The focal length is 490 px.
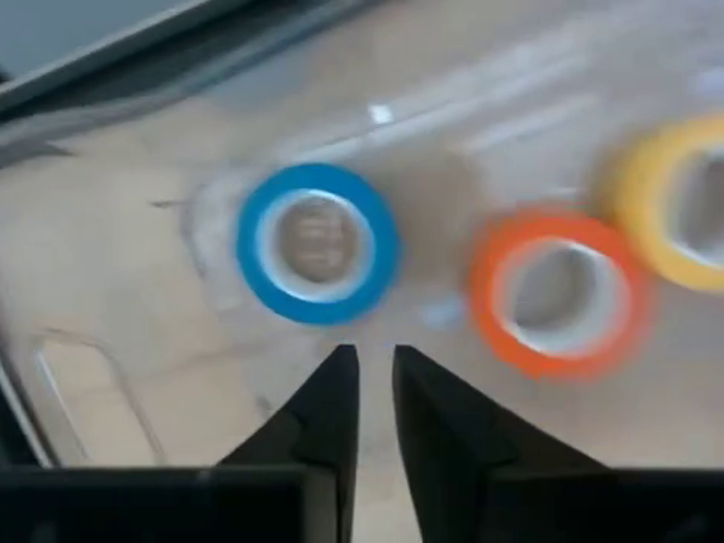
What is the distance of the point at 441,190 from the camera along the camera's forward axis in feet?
0.66

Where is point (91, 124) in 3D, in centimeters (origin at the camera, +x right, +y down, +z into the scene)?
(-11.7, -6.4, 20.2)

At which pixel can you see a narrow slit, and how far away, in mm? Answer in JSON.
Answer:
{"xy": [371, 374], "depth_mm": 220}

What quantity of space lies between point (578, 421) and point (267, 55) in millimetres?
204

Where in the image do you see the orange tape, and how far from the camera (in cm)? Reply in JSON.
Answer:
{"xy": [557, 291], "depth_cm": 19.4}

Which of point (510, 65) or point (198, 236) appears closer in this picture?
point (510, 65)

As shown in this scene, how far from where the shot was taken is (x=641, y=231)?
0.17 m

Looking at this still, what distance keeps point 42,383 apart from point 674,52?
309 millimetres

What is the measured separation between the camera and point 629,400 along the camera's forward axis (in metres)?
0.22

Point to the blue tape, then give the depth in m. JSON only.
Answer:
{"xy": [319, 245], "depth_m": 0.208}

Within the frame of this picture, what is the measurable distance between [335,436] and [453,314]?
15.2 cm

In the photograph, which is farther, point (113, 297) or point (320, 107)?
point (113, 297)

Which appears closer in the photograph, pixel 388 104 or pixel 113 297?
pixel 388 104

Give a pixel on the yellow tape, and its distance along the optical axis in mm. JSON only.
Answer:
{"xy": [708, 198], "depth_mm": 179}

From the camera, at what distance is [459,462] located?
0.07m

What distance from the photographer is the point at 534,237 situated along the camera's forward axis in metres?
0.17

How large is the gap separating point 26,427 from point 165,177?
147 mm

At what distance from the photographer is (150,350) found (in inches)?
8.81

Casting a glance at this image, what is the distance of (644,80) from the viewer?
0.19 meters

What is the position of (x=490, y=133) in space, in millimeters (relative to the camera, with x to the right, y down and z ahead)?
(50, -54, 196)

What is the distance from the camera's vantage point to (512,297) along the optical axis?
189mm
